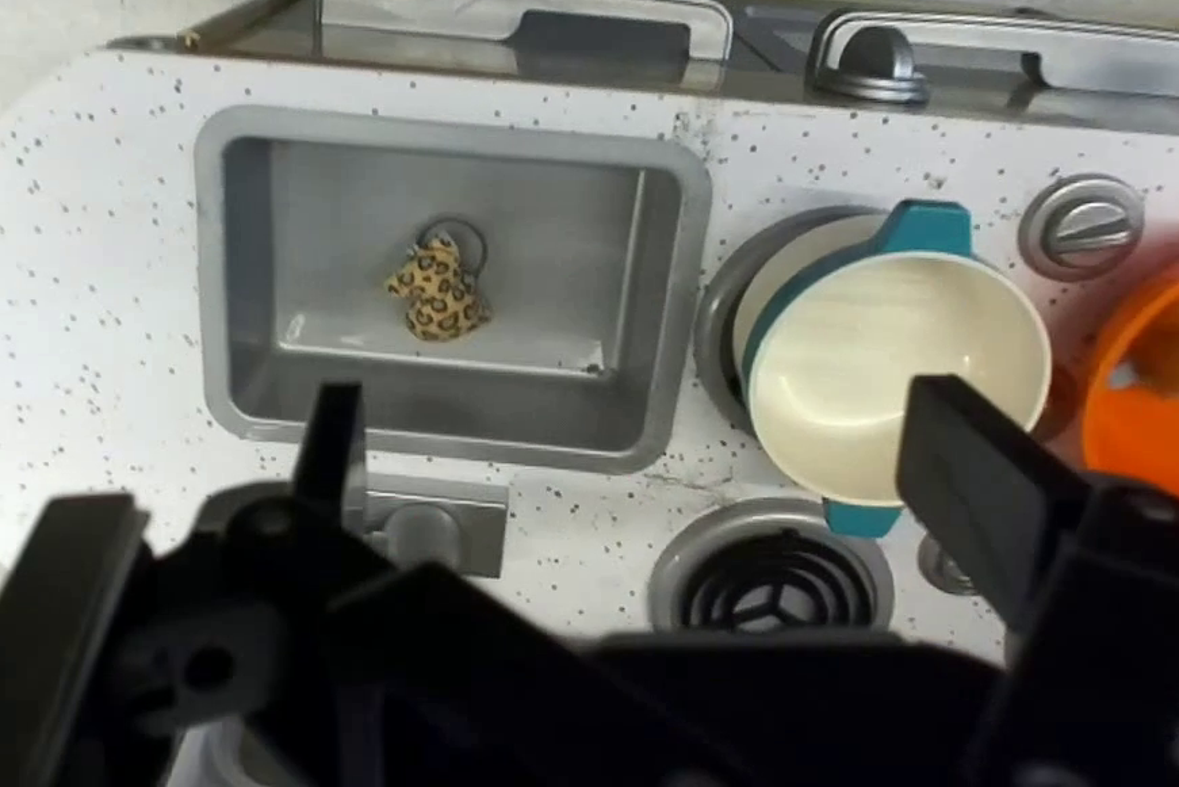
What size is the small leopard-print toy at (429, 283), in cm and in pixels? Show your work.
True span ≈ 6.0 cm
Endpoints: (412, 251), (459, 337)
Span in pixels = √((459 − 412)² + (337 − 251)²) = 98 px
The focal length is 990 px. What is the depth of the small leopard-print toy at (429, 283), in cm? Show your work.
Distance from the camera = focal length × true span / span in pixels = 990 × 6.0 / 98 = 60.6 cm
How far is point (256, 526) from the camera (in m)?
0.11
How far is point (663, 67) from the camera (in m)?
0.60
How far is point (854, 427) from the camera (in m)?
0.52
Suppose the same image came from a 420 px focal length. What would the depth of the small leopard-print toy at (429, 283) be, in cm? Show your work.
Distance from the camera = focal length × true span / span in pixels = 420 × 6.0 / 98 = 25.7 cm
